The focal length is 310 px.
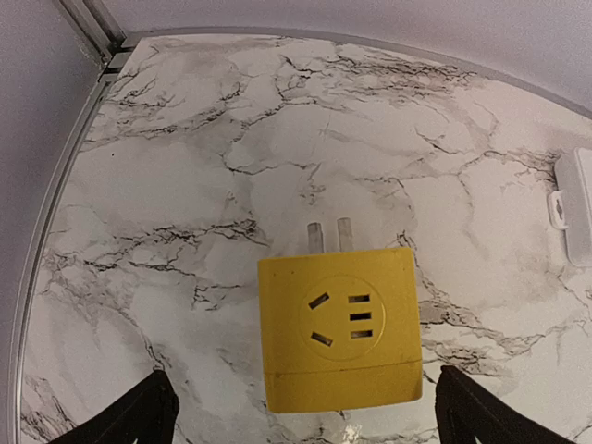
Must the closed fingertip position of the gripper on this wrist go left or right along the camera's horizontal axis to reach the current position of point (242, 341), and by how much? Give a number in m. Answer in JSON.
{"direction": "left", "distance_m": 0.033}

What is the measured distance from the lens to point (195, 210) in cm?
18.4

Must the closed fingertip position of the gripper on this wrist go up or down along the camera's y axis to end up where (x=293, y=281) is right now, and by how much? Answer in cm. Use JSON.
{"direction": "up", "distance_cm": 3.4}

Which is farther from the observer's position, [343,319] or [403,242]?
[403,242]

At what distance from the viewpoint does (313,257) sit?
0.11 metres

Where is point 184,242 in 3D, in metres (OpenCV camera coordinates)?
(-0.071, 0.009, 0.179)

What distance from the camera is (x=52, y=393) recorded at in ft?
0.51

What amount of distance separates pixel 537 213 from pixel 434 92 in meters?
0.11

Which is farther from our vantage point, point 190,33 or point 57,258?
point 190,33

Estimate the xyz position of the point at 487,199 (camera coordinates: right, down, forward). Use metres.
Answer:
(0.119, -0.019, 0.175)

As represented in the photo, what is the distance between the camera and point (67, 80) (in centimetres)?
24.0

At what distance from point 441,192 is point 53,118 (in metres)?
0.36

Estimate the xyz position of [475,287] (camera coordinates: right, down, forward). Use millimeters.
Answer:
(102, 34, 162)

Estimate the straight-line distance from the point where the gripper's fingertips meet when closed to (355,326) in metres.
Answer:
0.03

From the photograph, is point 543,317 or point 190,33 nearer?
point 543,317

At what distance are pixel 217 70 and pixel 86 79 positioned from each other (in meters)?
0.18

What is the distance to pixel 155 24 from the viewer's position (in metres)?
0.24

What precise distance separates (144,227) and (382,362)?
161 millimetres

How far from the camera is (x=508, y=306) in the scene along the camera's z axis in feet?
0.52

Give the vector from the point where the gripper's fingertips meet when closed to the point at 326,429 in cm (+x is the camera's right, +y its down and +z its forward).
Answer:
(1.2, 5.7, 5.4)

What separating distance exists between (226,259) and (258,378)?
70 millimetres

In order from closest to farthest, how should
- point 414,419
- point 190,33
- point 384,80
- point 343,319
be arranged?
1. point 343,319
2. point 414,419
3. point 384,80
4. point 190,33

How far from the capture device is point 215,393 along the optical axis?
0.16 m

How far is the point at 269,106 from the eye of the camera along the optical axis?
201 millimetres

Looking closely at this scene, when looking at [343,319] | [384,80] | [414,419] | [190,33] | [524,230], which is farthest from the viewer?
[190,33]

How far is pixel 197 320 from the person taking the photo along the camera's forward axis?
0.548ft
